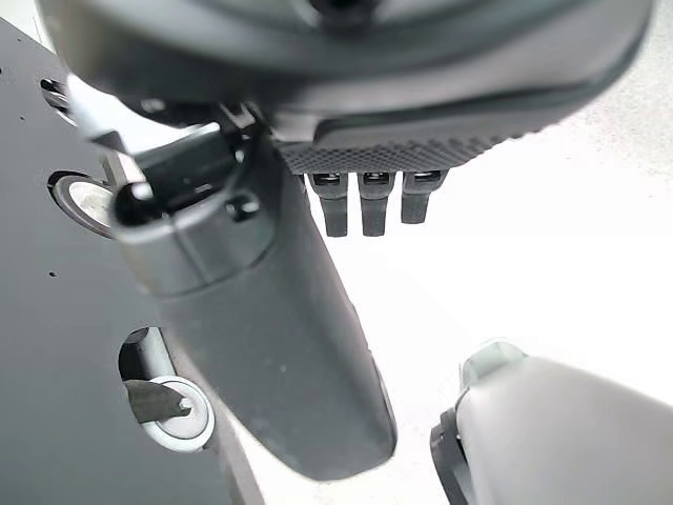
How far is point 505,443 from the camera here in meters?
0.128

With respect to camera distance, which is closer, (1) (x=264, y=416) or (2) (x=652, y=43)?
(1) (x=264, y=416)

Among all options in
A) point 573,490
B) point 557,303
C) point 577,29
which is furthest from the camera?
point 557,303

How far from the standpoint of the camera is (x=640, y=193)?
0.411 m

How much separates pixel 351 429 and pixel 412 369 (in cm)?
41.2

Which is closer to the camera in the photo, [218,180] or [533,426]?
[218,180]

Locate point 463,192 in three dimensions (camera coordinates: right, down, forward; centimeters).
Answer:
(19.8, -10.9, 49.5)

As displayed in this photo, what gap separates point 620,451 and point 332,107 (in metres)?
0.144

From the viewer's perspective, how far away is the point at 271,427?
8.0cm

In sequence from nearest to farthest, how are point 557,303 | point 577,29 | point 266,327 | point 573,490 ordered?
point 577,29 → point 266,327 → point 573,490 → point 557,303

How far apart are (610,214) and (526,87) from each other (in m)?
0.502

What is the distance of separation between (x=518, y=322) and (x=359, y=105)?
0.469 metres

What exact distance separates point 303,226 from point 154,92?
0.032m

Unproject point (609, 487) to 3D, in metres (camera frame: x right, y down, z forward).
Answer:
(0.117, 0.097, 0.133)

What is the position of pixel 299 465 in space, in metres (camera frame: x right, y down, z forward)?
(-0.011, 0.059, 0.091)

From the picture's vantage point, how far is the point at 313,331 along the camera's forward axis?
70 mm

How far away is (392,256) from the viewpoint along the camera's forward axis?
0.515 metres

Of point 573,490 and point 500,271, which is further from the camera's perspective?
point 500,271

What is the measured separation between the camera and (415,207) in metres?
0.153

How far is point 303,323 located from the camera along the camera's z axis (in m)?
0.068

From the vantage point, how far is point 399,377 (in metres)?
0.475

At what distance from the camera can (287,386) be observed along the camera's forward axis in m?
0.074

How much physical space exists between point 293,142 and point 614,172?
0.539 metres
